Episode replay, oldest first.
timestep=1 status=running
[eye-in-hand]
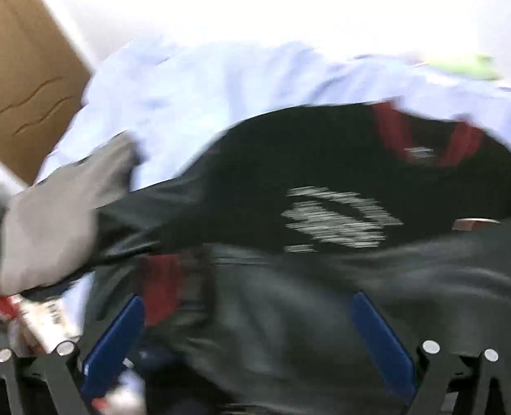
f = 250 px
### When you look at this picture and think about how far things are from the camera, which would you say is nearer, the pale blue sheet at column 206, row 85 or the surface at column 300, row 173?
That would be the surface at column 300, row 173.

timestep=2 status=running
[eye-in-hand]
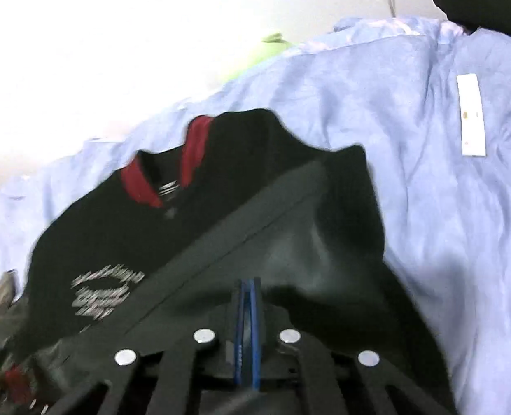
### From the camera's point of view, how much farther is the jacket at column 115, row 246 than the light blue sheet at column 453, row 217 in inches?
The jacket at column 115, row 246 is farther by 5.2 in.

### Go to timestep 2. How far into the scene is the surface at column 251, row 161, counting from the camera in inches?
Its depth is about 9.8 in.

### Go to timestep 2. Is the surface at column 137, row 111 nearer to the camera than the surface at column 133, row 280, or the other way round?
Going with the surface at column 133, row 280.

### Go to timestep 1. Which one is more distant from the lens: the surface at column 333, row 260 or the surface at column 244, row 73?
My answer is the surface at column 244, row 73.

